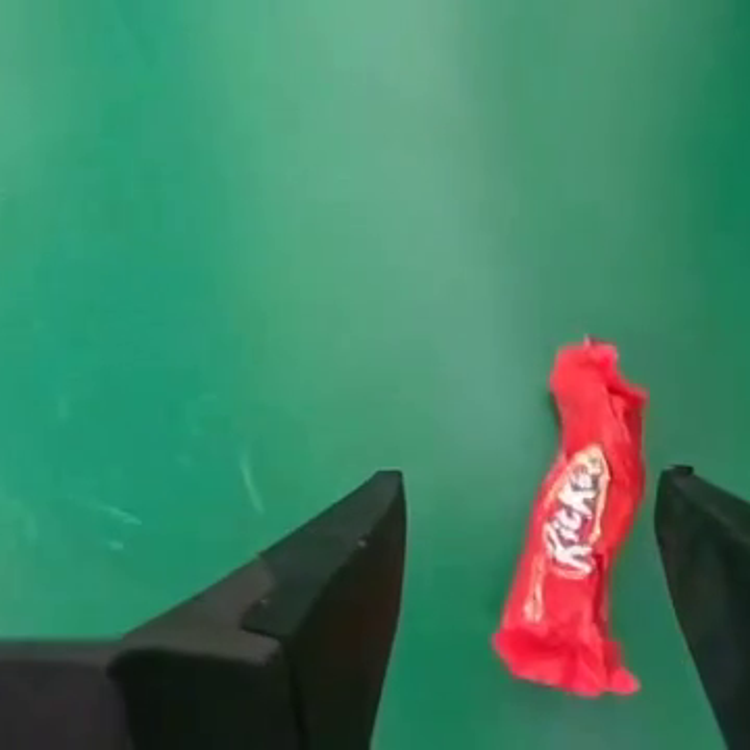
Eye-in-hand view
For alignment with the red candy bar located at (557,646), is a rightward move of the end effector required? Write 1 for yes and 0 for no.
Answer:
1
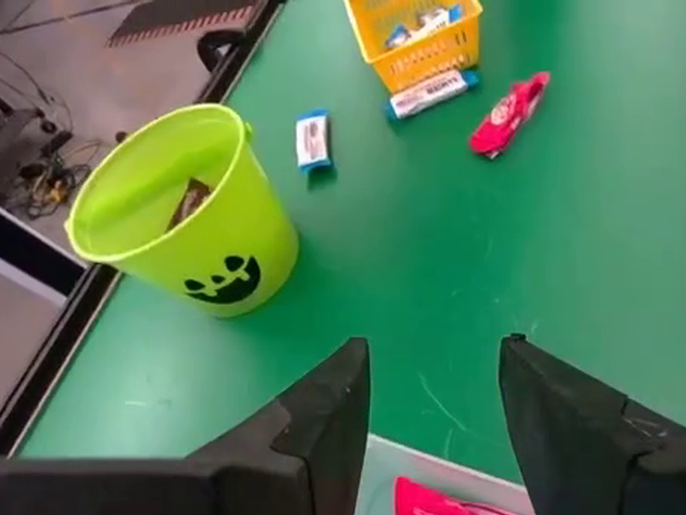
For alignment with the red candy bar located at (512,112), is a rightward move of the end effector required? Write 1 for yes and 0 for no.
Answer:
1
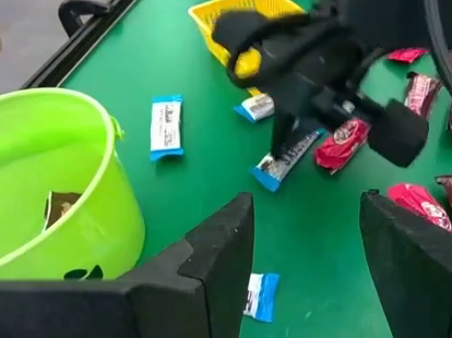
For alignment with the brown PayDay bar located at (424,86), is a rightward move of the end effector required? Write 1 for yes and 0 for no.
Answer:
1
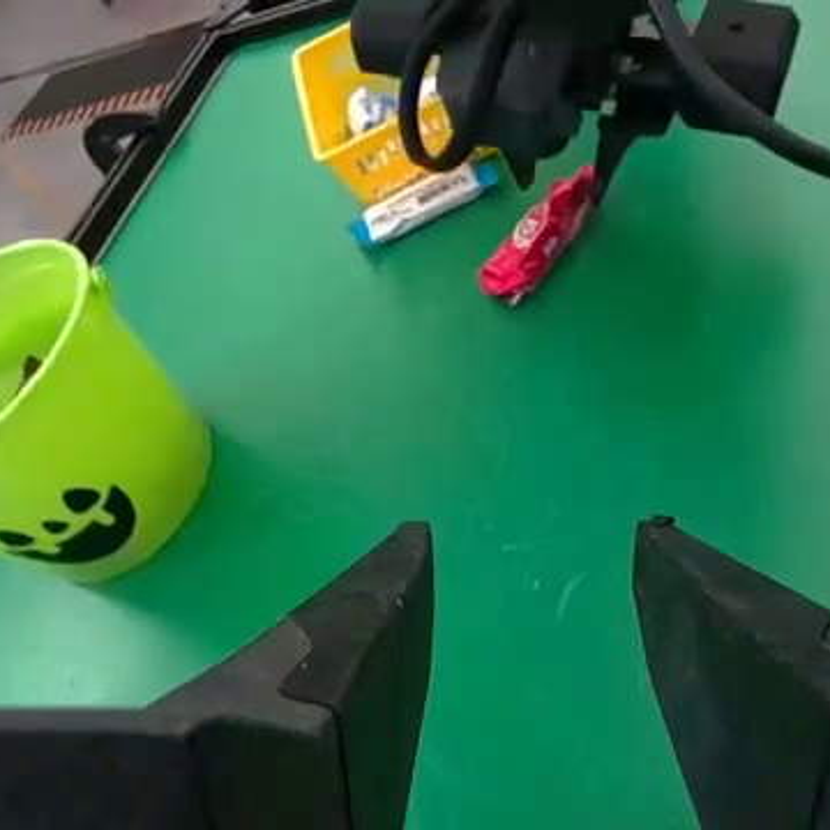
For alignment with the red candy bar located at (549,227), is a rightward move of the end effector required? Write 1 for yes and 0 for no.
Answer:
1
